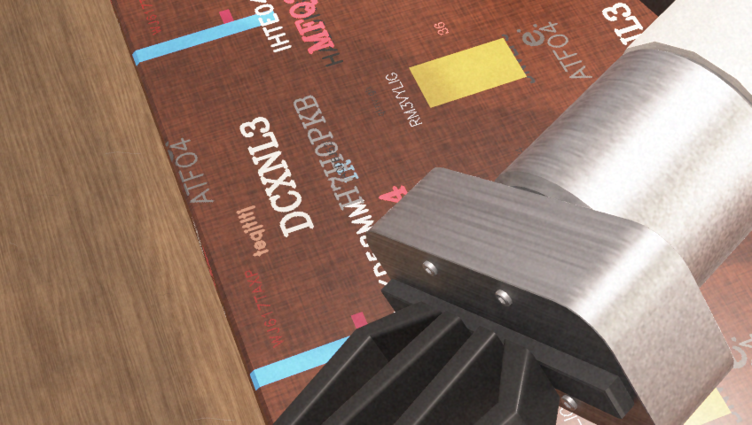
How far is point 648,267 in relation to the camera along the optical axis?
0.984 feet

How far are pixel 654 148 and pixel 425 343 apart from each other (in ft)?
0.274

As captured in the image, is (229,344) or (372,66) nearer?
(372,66)

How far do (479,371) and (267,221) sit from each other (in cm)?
23.3

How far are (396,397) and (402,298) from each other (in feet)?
0.143

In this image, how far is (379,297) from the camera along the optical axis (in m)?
0.522

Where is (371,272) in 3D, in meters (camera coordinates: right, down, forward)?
(-0.002, 0.026, 0.529)

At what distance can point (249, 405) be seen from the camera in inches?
52.44

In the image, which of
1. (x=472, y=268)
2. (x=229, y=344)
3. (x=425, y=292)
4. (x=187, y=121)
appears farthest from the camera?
(x=229, y=344)

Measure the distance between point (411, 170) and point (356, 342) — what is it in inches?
8.16

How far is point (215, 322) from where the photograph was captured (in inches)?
54.80

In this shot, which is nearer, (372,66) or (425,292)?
(425,292)

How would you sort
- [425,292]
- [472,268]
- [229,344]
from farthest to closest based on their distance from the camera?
[229,344] → [425,292] → [472,268]

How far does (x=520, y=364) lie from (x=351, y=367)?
0.061 m

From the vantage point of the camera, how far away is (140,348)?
137.6 cm

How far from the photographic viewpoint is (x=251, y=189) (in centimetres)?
55.6

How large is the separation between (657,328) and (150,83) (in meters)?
0.354

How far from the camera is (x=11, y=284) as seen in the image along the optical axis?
142.9cm

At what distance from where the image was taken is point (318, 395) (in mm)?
352

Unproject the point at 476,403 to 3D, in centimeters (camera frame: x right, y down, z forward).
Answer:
(2.7, 5.2, 33.0)

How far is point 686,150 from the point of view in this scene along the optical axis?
0.336m

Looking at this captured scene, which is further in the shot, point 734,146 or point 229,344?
point 229,344

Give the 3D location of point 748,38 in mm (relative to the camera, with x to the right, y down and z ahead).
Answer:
(107, -50, 350)
